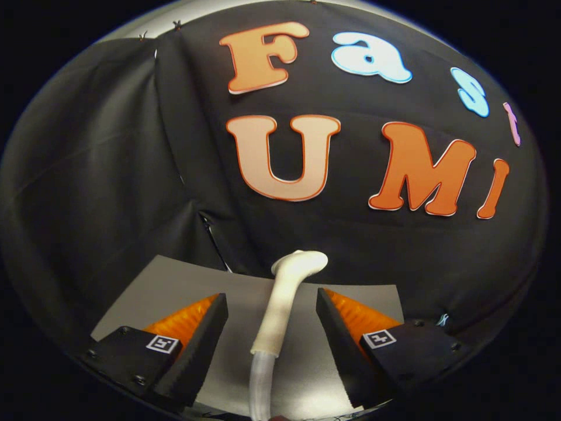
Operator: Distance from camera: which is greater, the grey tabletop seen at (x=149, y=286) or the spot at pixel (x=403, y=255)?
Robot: The spot at pixel (x=403, y=255) is further away.
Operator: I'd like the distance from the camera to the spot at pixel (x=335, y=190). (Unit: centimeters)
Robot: It's roughly 60.1 centimeters from the lens.
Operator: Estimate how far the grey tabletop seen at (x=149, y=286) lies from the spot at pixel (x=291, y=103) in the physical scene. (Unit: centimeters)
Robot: I'd say 63.7 centimeters.
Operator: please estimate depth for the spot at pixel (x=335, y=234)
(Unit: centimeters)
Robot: Approximately 69.3 centimeters.
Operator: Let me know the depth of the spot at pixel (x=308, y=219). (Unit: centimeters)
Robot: 69.9 centimeters.
